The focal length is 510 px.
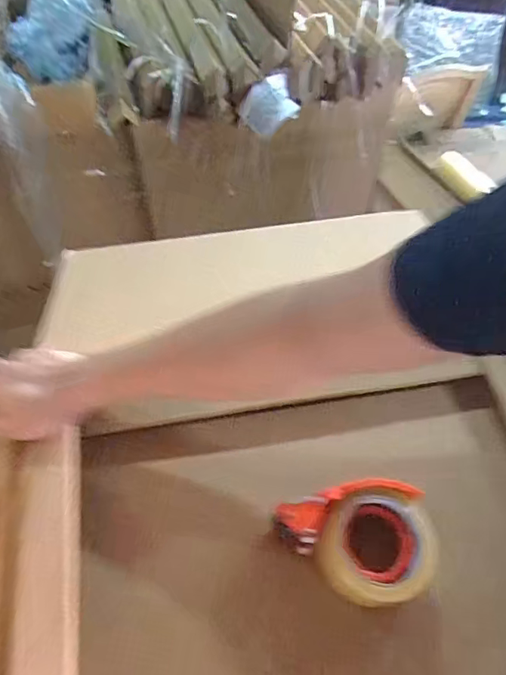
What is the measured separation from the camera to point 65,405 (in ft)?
1.69

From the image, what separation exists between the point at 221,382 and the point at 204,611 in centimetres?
21.8

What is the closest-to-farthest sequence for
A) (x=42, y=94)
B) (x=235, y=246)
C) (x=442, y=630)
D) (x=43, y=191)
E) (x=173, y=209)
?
1. (x=442, y=630)
2. (x=235, y=246)
3. (x=42, y=94)
4. (x=43, y=191)
5. (x=173, y=209)

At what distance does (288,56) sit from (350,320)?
3.213 ft

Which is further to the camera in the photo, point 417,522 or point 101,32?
point 101,32

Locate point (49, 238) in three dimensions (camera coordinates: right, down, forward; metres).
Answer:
(-0.539, -0.262, 1.338)

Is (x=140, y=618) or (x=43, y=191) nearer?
(x=140, y=618)

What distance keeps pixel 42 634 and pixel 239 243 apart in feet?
1.90

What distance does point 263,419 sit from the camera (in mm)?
598

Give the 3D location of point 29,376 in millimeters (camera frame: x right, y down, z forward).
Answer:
(-228, 39, 515)

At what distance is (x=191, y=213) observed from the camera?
4.832 feet

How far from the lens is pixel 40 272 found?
1.42 m

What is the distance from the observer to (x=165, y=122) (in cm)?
122.2

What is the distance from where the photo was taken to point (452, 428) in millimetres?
585

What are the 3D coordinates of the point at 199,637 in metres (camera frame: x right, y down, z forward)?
(-0.050, 0.278, 0.471)

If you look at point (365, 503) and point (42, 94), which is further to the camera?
point (42, 94)

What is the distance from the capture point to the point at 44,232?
4.342ft

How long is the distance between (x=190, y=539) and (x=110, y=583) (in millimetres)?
85

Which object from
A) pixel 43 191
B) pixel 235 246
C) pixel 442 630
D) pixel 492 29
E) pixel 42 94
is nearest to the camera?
pixel 442 630

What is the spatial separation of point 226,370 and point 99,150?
100.7cm

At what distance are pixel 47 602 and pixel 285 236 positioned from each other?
1.926ft

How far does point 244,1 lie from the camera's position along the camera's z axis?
1.15 meters

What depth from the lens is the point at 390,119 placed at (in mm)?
1565
